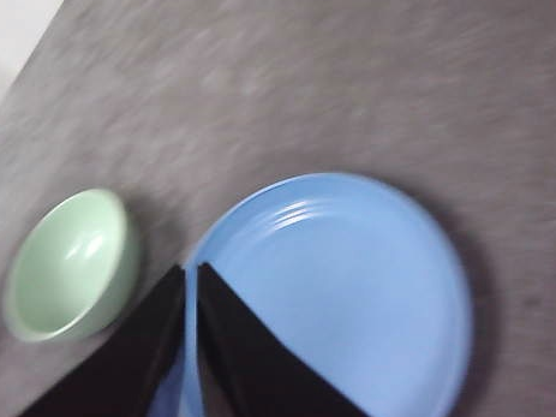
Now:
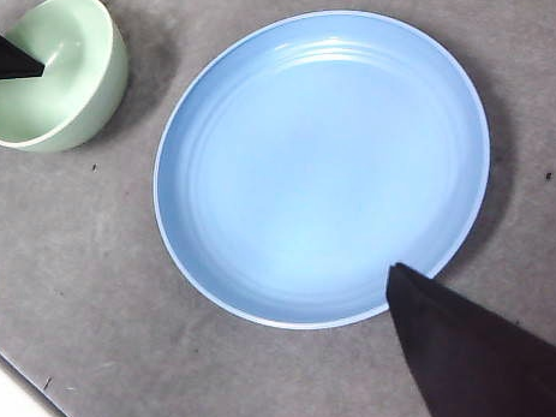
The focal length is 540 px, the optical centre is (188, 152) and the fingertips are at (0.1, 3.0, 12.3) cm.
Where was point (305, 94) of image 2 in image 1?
[294, 252]
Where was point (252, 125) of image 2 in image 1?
[252, 287]
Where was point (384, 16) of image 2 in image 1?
[351, 173]
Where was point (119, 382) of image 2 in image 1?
out of view
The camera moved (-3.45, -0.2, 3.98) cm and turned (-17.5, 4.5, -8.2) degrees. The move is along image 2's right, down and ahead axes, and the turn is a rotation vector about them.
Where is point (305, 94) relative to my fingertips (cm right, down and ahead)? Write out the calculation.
Same point in image 1: (294, 252)
Lens distortion: small
Without the rotation = (294, 252) rotated by (17.5, -4.5, 8.2) degrees = (246, 97)
Shift in x = 246 - 305 = -59 px
Pixels from centre = 246 - 188 = 58 px
Depth = (focal length × move right - pixels from centre × move ahead) / shift = (540 × (-3.45) - 58 × 3.98) / (-59) = (-1863 - 230.84) / (-59) = -2093.84 / (-59) = 35.5 cm
Right of the camera = (x - centre x) × depth / focal length = (305 - 188) × 35.5 / 540 = 7.7 cm
Down from the camera = (y - centre y) × depth / focal length = (94 - 152) × 35.5 / 540 = -3.8 cm
From the fingertips = (right, down, depth) - fingertips = (7.7, -3.8, 35.5) - (0.1, 3.0, 12.3) = (7.6, -6.8, 23.2) cm
Would closing now pinch that exact spot? no
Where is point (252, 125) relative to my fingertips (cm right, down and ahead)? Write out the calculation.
Same point in image 1: (252, 287)
Lens distortion: small
Without the rotation = (252, 287) rotated by (17.5, -4.5, 8.2) degrees = (200, 124)
Shift in x = 200 - 252 = -52 px
Pixels from centre = 200 - 188 = 12 px
Depth = (focal length × move right - pixels from centre × move ahead) / shift = (540 × (-3.45) - 12 × 3.98) / (-52) = (-1863 - 47.76) / (-52) = -1910.76 / (-52) = 36.7 cm
Right of the camera = (x - centre x) × depth / focal length = (252 - 188) × 36.7 / 540 = 4.3 cm
Down from the camera = (y - centre y) × depth / focal length = (125 - 152) × 36.7 / 540 = -1.8 cm
From the fingertips = (right, down, depth) - fingertips = (4.3, -1.8, 36.7) - (0.1, 3.0, 12.3) = (4.2, -4.8, 24.4) cm
Would closing now pinch that exact spot? no
